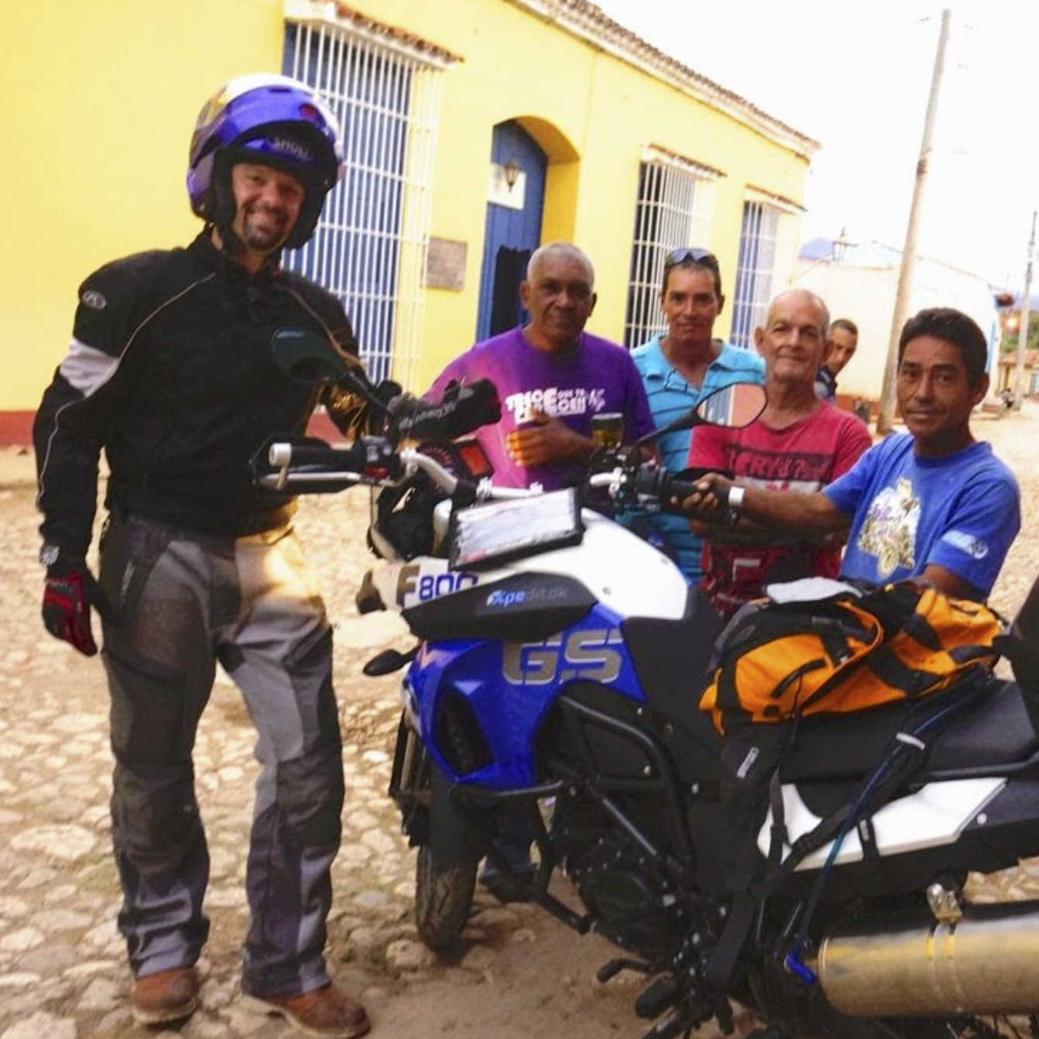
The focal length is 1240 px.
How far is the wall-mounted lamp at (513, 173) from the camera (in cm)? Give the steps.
Edge pixels: (508, 160), (513, 189)
Actual span ≈ 31.9 cm
Span in the image = sqrt((513 - 508)^2 + (189 - 160)^2) = 29 px
Depth = focal length * actual span / span in the image = 1240 * 31.9 / 29 = 1364.0 cm
